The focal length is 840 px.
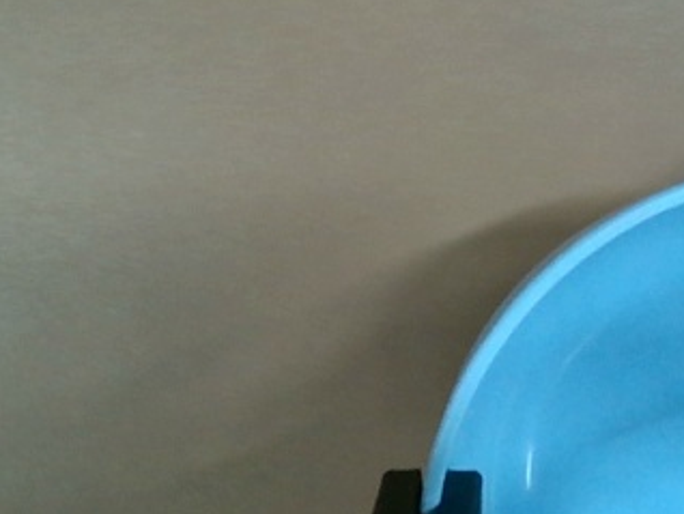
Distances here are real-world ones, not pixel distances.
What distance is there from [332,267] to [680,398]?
0.293 ft

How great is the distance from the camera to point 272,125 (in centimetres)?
20.8

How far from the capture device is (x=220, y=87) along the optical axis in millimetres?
208

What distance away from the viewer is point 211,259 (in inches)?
8.51

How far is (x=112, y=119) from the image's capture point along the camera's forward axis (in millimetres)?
212

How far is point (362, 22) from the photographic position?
20.1cm

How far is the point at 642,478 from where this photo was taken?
180 millimetres

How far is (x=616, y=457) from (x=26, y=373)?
0.147 metres

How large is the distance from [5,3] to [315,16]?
0.240ft

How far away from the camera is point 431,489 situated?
15.3 centimetres

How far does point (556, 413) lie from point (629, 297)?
0.030 m

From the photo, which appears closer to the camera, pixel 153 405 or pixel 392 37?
pixel 392 37

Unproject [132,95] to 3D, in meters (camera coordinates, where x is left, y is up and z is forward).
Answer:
(0.050, 0.039, 0.211)

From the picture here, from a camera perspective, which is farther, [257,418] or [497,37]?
[257,418]

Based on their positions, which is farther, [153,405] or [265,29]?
[153,405]

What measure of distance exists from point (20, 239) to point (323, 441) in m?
0.091

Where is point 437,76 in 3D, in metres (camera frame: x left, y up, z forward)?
(-0.024, 0.044, 0.201)

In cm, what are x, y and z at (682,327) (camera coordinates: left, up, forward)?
(-7.4, -1.6, 17.4)

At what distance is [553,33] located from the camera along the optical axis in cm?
19.7

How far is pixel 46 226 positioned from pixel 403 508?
12.1 centimetres

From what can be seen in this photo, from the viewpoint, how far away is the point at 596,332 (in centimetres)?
17.7
